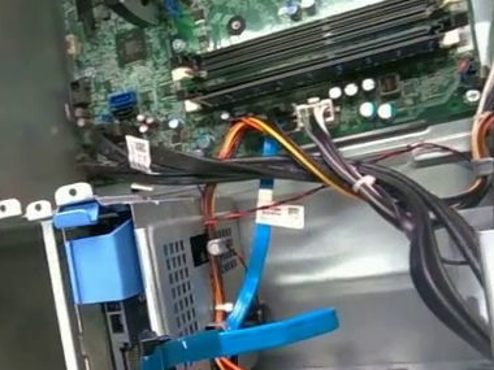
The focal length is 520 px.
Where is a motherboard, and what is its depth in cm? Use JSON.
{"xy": [206, 21], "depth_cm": 32.3}
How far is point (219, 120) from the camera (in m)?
0.32
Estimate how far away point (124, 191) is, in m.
0.36
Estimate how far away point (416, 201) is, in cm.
22.5
